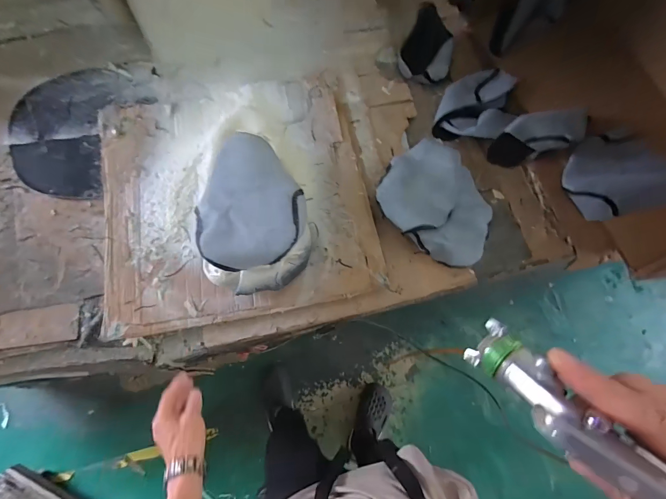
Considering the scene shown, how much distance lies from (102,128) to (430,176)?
31.29 inches

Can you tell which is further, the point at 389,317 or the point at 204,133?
the point at 389,317

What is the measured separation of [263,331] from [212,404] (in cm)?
83.3

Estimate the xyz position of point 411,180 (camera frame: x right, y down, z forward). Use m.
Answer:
(0.179, -0.157, 0.740)

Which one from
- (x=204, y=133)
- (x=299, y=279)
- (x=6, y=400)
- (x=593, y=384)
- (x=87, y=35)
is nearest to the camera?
(x=593, y=384)

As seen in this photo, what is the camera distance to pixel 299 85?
83.0 cm

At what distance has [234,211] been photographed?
0.56 meters

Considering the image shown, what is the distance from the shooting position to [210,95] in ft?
2.69

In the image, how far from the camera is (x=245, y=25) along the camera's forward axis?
0.83m

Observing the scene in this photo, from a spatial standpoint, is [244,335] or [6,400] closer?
[244,335]

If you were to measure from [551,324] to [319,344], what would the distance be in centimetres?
104.2

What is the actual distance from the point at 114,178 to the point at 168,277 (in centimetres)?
27.6

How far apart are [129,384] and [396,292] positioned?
4.049ft

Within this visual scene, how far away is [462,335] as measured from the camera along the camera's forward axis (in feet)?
4.45

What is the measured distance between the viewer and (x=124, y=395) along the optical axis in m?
1.32

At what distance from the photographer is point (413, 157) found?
0.79 metres

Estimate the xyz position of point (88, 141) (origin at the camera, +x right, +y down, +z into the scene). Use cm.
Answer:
(-59.4, -26.3, 78.9)

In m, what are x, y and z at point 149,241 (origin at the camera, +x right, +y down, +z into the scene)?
(-0.403, -0.017, 0.714)

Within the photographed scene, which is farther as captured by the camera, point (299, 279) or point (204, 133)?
point (204, 133)

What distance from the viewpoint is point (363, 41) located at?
2.982 feet

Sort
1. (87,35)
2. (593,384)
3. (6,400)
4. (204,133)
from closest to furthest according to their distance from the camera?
(593,384)
(204,133)
(87,35)
(6,400)

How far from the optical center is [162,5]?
76.2 cm

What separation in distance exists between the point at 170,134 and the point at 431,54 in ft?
2.29
